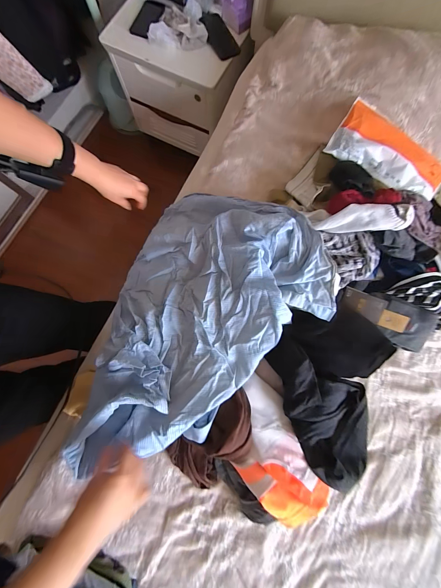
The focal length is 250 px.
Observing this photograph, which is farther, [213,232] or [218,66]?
[218,66]

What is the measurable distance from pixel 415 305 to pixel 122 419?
60.0 cm

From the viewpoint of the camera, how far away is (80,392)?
537 millimetres

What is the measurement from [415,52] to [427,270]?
48.5 cm

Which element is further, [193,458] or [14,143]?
[193,458]

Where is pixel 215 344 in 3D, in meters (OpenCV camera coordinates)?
(-0.007, 0.097, 0.487)

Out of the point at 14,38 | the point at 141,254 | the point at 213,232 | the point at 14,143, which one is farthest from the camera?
the point at 14,38

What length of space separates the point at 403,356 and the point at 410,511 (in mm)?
295

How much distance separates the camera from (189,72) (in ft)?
2.758

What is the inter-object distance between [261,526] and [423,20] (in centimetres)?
129.4

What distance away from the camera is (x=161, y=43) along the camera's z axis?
82.4 centimetres

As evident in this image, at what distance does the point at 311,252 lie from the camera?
0.487 metres

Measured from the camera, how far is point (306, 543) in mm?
477

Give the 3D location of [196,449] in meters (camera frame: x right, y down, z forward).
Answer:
(-0.043, 0.299, 0.486)

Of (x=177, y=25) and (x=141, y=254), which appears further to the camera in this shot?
(x=177, y=25)

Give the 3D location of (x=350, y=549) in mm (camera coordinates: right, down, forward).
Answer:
(247, 482, 465)

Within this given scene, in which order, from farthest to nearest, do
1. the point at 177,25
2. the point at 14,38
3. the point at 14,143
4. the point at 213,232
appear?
the point at 14,38 → the point at 177,25 → the point at 213,232 → the point at 14,143

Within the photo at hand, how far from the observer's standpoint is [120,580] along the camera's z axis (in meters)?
0.464

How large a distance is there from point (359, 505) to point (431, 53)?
95.5 centimetres

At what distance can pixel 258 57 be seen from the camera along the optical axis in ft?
2.381

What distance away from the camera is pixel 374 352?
469 mm

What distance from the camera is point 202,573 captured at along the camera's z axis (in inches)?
18.68

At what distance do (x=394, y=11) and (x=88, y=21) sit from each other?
126.9cm
